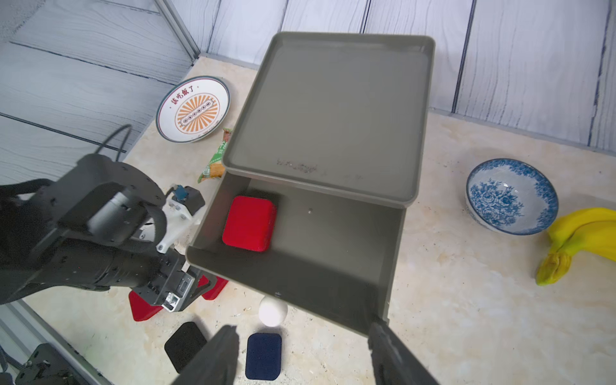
The separation between the fingertips and the red box seen at (249, 227) measures 6.4 inches.
